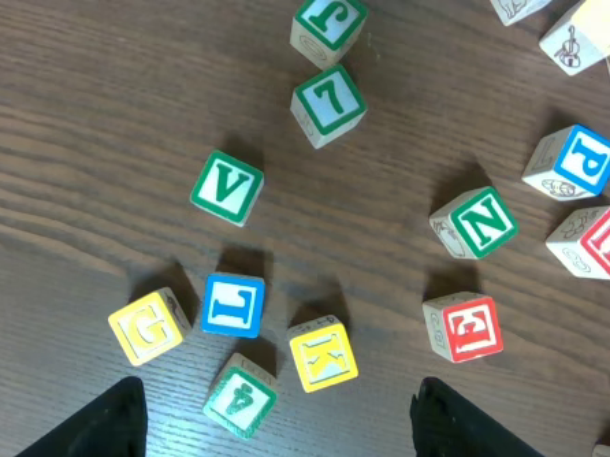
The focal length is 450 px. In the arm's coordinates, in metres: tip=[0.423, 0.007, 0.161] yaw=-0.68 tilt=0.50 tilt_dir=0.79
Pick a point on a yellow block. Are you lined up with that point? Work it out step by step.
Yellow block: at (320, 348)
Going straight down, the gripper lands at: (260, 322)
Error right in the picture ≈ 0.031 m
Error up in the picture ≈ -0.013 m
Picture right, in the arm's axes = (cos(yaw), sin(yaw)) = (cos(-0.68), sin(-0.68)) = (0.778, -0.629)
Picture up, in the arm's axes = (-sin(yaw), cos(yaw)) = (0.629, 0.778)
Move = error right × picture right + error up × picture up = 0.031 × (0.778, -0.629) + (-0.013) × (0.629, 0.778) = (0.016, -0.030) m
Goal = tip + move = (0.423, 0.007) + (0.016, -0.030) = (0.439, -0.023) m
Distance to move = √(0.016² + (-0.030)²) = 0.034 m
Lined up (within 0.02 m)? 0.034 ≥ 0.02, so no
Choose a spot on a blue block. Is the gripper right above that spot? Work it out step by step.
Blue block: at (233, 309)
Going straight down, the gripper lands at: (260, 322)
Error right in the picture ≈ -0.014 m
Error up in the picture ≈ 0.006 m
Picture right, in the arm's axes = (cos(yaw), sin(yaw)) = (cos(-0.68), sin(-0.68)) = (0.778, -0.629)
Picture up, in the arm's axes = (-sin(yaw), cos(yaw)) = (0.629, 0.778)
Move = error right × picture right + error up × picture up = -0.014 × (0.778, -0.629) + 0.006 × (0.629, 0.778) = (-0.007, 0.013) m
Goal = tip + move = (0.423, 0.007) + (-0.007, 0.013) = (0.416, 0.020) m
Distance to move = √((-0.007)² + 0.013²) = 0.015 m
Lined up (within 0.02 m)? 0.015 < 0.02, so yes
